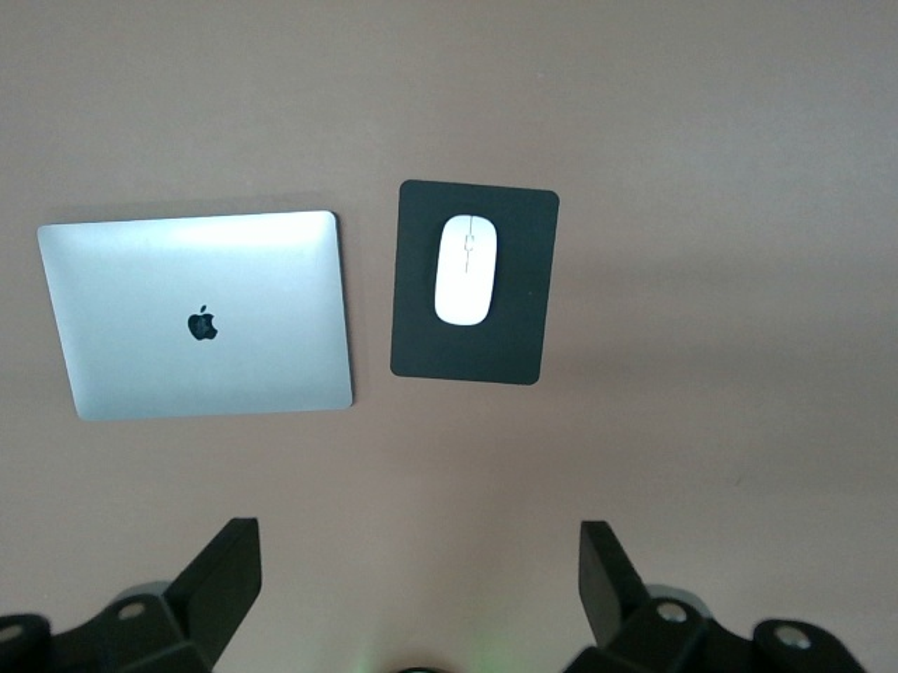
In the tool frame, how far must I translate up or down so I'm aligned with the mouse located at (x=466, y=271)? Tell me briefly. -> Move 3.9 in up.
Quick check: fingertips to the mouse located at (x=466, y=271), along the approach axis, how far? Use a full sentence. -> Measured along the approach axis, the fingertips are short of the mouse located at (x=466, y=271) by 15.7 in.
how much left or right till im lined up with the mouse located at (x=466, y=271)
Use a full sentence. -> The left/right displacement of the mouse located at (x=466, y=271) relative to the tool tip is 0.9 in right.
